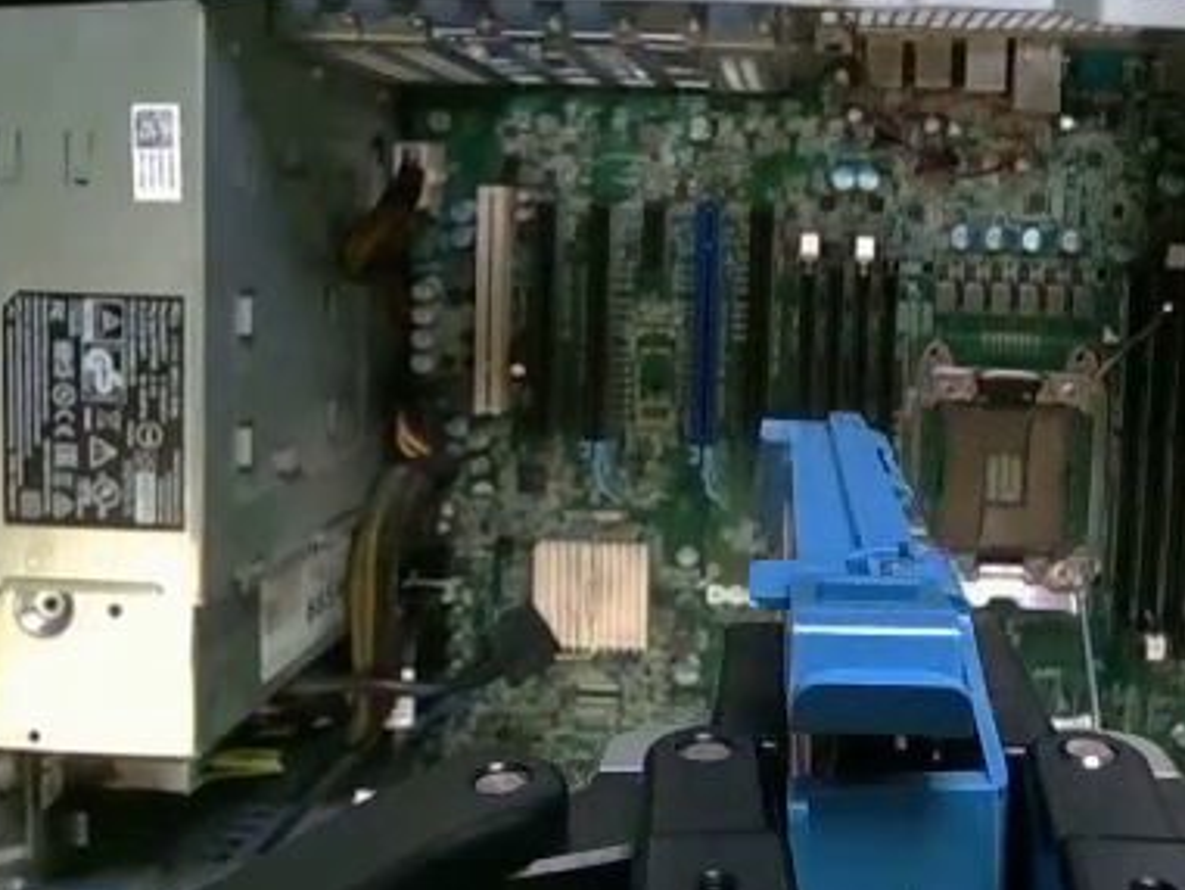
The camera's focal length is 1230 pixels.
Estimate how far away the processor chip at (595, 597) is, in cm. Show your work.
True size ≈ 4.4 cm
Edges: (533, 597), (648, 597)
Size in pixels = 648 − 533 = 115 px
Depth = focal length × true size ÷ size in pixels = 1230 × 4.4 ÷ 115 = 47.1 cm
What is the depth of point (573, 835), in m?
0.104
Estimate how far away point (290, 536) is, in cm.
38.9
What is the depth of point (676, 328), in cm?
47.5
